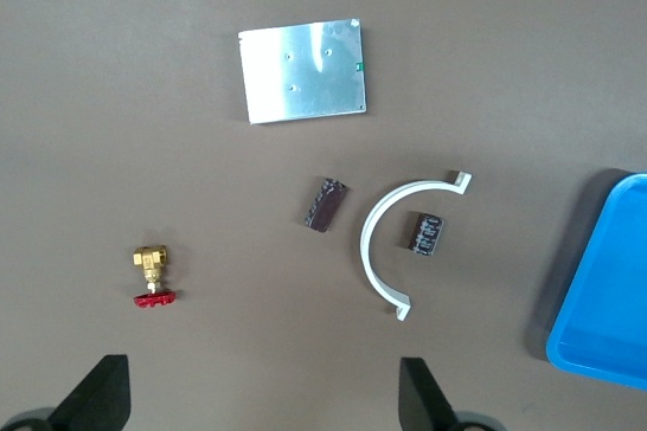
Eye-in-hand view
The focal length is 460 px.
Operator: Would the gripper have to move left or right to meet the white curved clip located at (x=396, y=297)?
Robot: right
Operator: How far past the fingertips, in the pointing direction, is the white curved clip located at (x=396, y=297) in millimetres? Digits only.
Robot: 407
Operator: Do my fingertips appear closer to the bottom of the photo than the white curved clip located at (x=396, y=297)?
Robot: yes
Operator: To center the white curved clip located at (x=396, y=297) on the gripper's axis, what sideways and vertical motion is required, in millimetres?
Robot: 139 right and 86 down
